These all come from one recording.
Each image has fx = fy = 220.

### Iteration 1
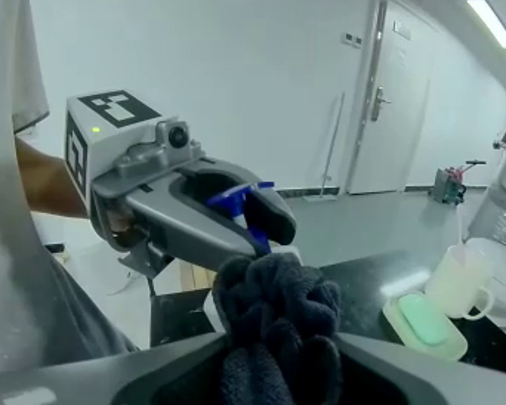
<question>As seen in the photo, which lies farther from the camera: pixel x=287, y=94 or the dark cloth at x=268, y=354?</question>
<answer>Pixel x=287, y=94.</answer>
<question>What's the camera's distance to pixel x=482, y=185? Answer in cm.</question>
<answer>296 cm.</answer>
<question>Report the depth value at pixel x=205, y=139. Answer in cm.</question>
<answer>175 cm.</answer>
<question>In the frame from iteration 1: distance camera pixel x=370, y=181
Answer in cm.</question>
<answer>228 cm.</answer>

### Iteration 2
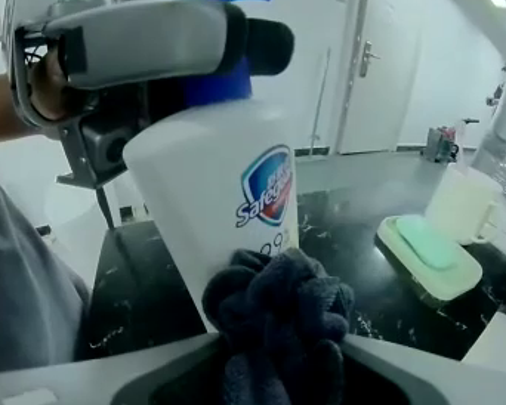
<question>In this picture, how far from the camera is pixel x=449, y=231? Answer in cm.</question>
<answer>23 cm.</answer>
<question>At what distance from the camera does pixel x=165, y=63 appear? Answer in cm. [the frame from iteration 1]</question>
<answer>145 cm.</answer>
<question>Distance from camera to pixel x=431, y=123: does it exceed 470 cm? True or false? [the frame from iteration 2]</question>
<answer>False.</answer>
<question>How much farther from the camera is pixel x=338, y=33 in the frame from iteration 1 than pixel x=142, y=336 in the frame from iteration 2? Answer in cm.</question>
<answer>142 cm.</answer>
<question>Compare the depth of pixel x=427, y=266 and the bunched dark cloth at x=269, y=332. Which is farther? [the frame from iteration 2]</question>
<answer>Pixel x=427, y=266.</answer>
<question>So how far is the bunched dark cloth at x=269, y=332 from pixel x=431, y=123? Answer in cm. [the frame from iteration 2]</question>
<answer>351 cm.</answer>
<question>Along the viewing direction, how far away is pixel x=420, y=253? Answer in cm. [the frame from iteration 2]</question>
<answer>20 cm.</answer>
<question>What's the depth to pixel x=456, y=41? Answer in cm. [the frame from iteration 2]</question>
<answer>181 cm.</answer>
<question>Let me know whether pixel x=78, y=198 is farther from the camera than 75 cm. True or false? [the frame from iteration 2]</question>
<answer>True.</answer>
